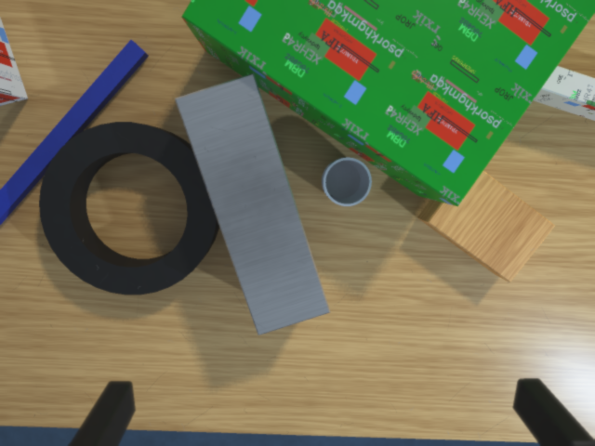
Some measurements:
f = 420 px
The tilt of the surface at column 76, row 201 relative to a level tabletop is 90°.
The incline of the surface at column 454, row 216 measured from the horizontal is 0°.
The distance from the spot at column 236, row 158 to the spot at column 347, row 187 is 3.8 inches.
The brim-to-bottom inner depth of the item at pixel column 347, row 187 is 1.0 inches.
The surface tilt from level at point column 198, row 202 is 0°.
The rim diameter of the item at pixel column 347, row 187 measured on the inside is 1.1 inches.
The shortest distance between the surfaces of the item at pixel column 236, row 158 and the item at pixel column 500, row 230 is 3.2 inches.
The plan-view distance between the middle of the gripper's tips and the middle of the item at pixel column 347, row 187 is 2.2 inches.
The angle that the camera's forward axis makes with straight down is 9°.
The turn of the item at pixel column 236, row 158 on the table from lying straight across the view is 72°.
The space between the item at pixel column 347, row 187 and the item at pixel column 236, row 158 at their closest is 0.8 inches.
